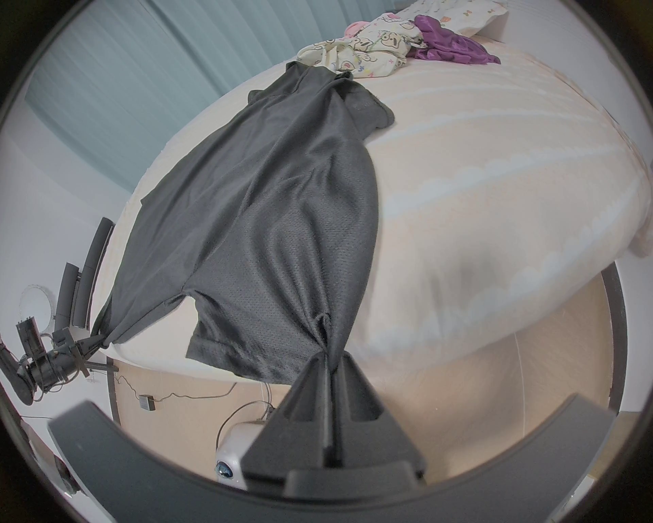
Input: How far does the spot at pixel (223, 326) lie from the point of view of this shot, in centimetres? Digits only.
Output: 11.2
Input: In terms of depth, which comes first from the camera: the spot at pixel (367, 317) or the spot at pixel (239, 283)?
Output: spot at pixel (367, 317)
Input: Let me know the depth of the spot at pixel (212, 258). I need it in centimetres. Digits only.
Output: 12.8
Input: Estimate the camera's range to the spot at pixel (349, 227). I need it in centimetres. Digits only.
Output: 10.1
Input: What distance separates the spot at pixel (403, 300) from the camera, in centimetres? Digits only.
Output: 8.6
